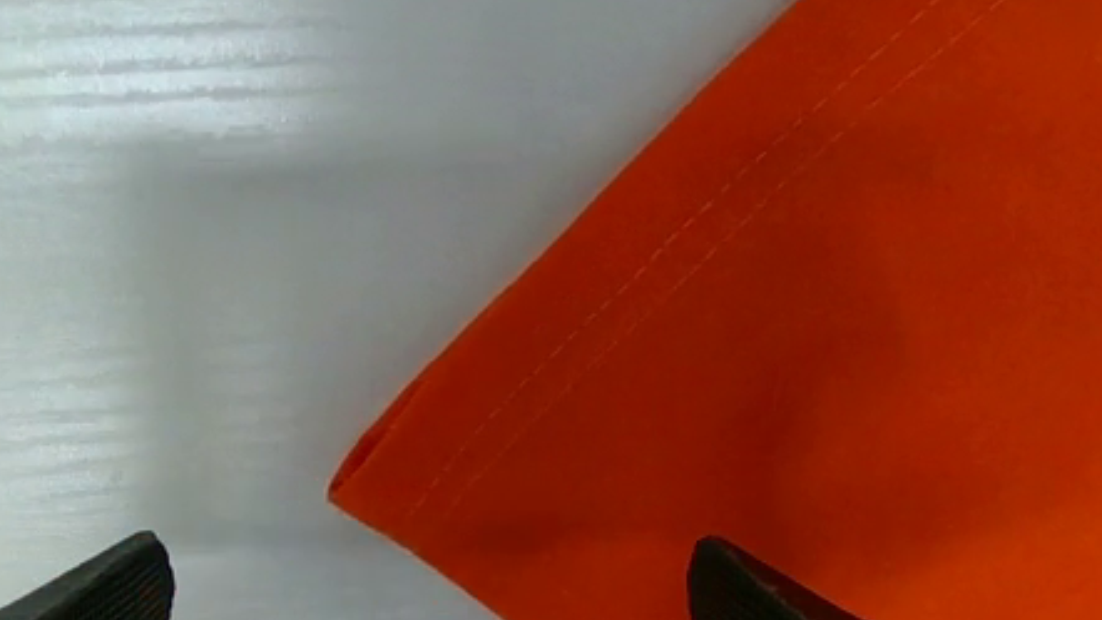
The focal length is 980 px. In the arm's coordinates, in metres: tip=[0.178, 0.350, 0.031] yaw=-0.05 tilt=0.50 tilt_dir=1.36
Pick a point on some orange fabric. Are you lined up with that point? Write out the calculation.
Orange fabric: pixel (889, 327)
Going straight down, the gripper lands at: (418, 520)
Offset right in the picture ≈ 0.074 m
Offset up in the picture ≈ 0.033 m
Picture right, in the arm's axes = (cos(yaw), sin(yaw)) = (cos(-0.05), sin(-0.05)) = (0.999, -0.050)
Picture up, in the arm's axes = (-sin(yaw), cos(yaw)) = (0.050, 0.999)
Move = offset right * picture right + offset up * picture up = 0.074 * (0.999, -0.050) + 0.033 * (0.050, 0.999) = (0.076, 0.029) m
Goal = tip + move = (0.178, 0.350) + (0.076, 0.029) = (0.254, 0.379) m
Length of the move = sqrt(0.076^2 + 0.029^2) = 0.081 m
Lined up (within 0.02 m)? 0.081 >= 0.02, so no
